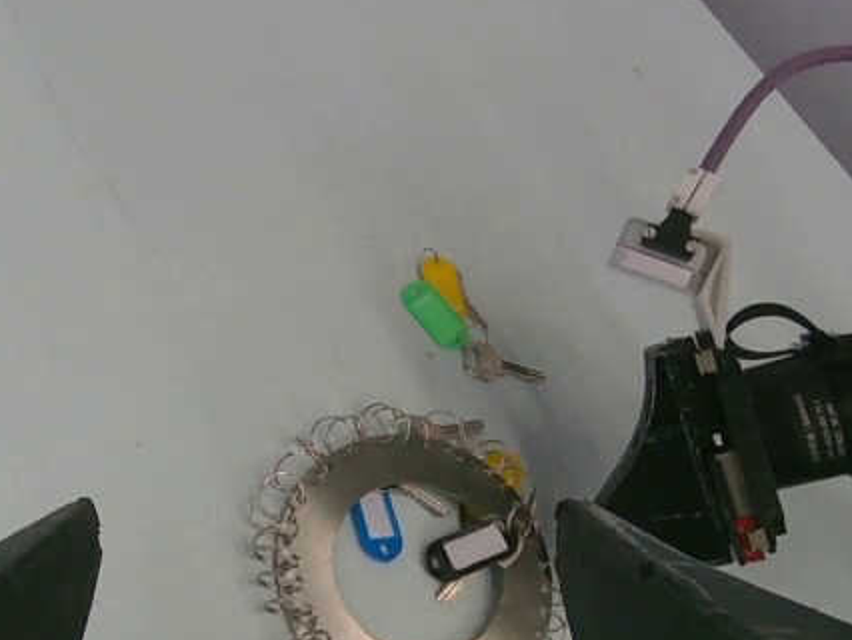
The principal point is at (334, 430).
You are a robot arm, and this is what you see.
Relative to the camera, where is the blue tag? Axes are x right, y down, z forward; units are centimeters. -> (1.9, 4.3, 37.7)
